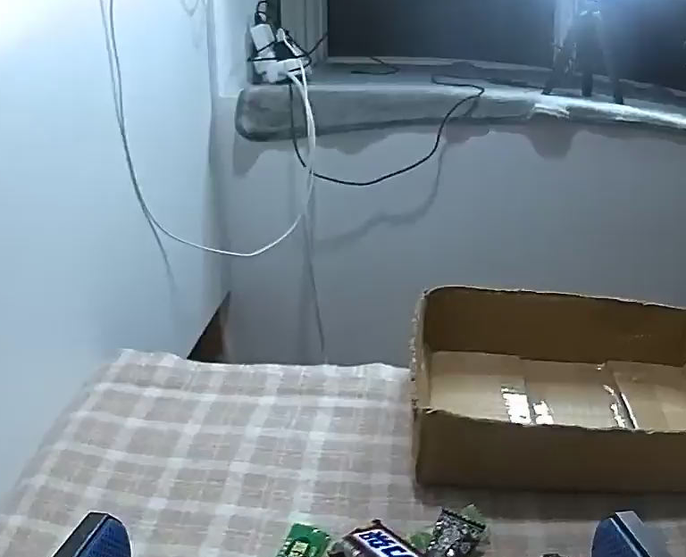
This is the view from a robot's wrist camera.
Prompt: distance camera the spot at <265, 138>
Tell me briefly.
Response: 79.0cm or so.

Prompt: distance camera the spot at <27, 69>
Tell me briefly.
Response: 36.2cm or so.

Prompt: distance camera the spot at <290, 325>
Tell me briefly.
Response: 92.3cm or so.

